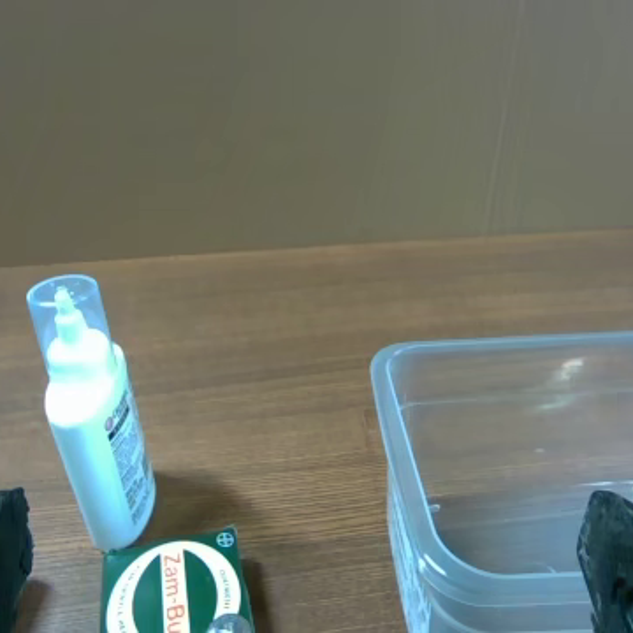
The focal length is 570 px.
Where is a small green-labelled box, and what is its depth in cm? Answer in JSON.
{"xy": [173, 582], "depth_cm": 24.4}
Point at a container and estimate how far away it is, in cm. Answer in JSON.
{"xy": [531, 421], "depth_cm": 29.2}
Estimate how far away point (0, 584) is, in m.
0.086
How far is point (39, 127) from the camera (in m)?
0.531
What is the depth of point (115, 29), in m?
0.495
